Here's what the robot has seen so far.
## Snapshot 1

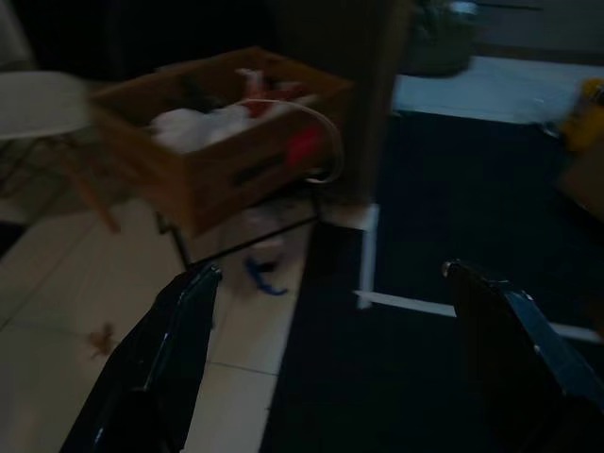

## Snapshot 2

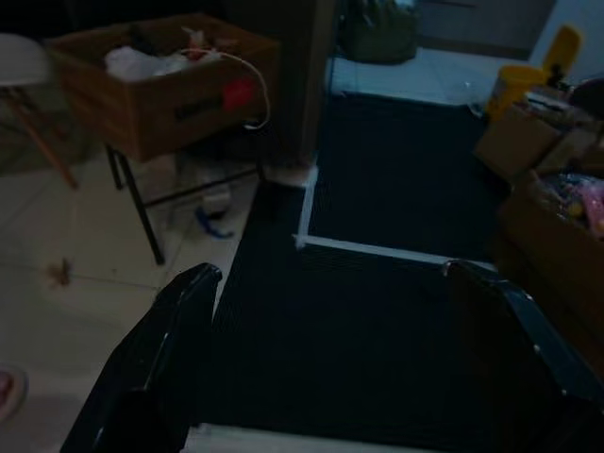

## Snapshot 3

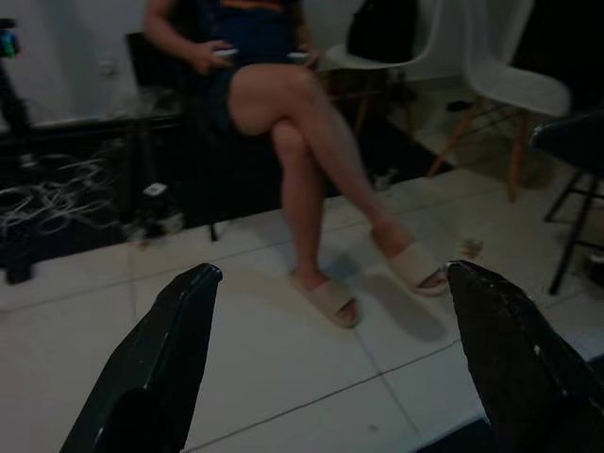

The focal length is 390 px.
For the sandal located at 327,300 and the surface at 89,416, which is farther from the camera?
The sandal located at 327,300.
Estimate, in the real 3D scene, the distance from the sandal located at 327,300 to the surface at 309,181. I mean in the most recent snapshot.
33.3 centimeters.
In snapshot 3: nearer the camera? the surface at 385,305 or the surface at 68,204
The surface at 385,305.
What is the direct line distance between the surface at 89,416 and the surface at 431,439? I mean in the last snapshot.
92.9 centimeters.
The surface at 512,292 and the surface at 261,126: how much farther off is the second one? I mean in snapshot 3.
88.1 centimeters.
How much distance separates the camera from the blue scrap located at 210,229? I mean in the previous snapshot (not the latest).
122.7 centimeters.
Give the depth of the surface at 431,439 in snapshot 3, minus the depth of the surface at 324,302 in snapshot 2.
-21.9 centimeters.
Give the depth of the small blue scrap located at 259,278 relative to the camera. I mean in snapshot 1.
110.4 centimeters.
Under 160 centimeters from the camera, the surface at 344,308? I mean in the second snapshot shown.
Yes.
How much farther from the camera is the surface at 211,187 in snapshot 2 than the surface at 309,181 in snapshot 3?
27.4 centimeters.
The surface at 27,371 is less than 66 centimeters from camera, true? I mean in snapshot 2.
No.
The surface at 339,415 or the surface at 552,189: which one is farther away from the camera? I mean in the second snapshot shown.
The surface at 552,189.
